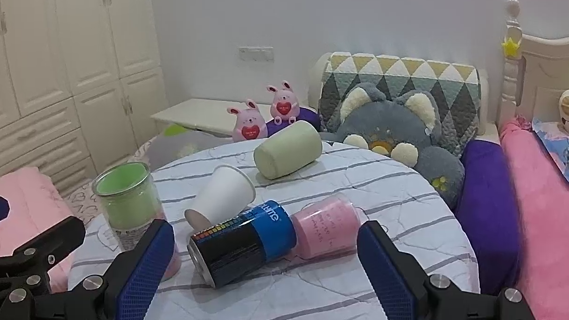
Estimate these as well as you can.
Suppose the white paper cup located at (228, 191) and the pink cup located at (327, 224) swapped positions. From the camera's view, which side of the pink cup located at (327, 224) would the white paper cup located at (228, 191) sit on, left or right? Right
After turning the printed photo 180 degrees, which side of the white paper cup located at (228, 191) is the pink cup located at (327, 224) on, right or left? Left
